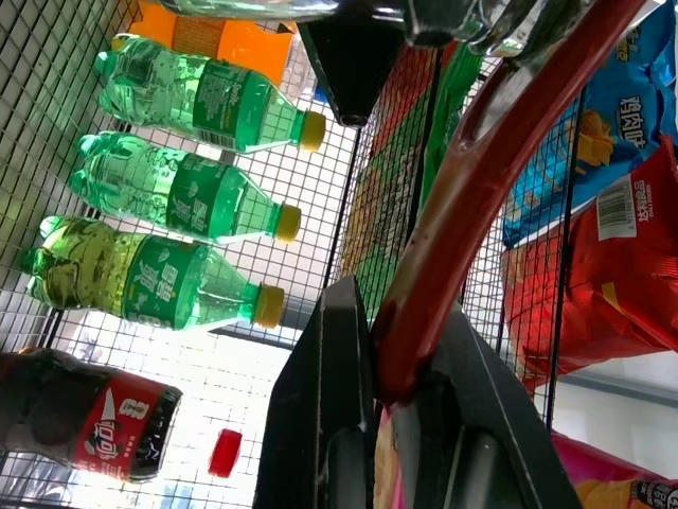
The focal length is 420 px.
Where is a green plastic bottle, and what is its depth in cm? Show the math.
Location: (219, 103)
Endpoints: (95, 68), (323, 135)
Size in pixels = sqrt((323 - 95)**2 + (135 - 68)**2) = 238 px
True size ~ 16.1 cm
Depth = focal length * true size / size in pixels = 420 * 16.1 / 238 = 28.4 cm
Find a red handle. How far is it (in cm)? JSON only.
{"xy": [479, 172], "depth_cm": 5.7}
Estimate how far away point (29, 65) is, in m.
0.204
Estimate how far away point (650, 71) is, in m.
0.286
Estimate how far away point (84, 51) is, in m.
0.255
